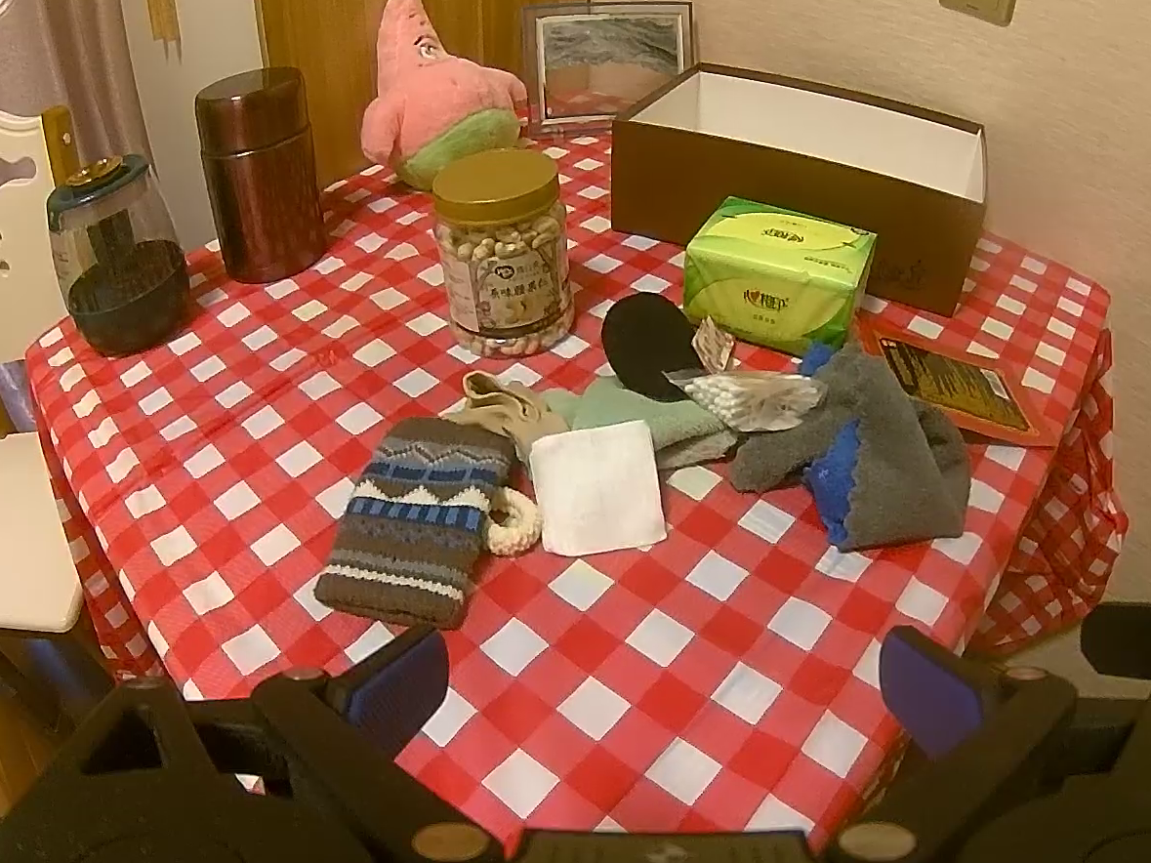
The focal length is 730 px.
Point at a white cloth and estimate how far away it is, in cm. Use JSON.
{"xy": [598, 493], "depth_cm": 42.8}
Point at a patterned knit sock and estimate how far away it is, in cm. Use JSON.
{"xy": [409, 537], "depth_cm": 39.4}
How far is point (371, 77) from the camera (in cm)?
73.6
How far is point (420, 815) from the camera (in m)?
0.064
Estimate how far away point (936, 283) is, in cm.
60.5
